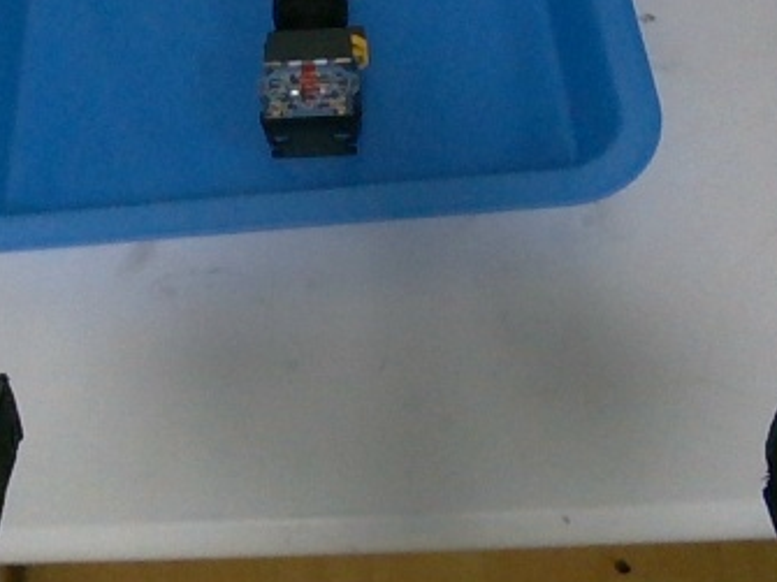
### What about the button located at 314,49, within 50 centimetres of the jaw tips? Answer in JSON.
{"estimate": true}

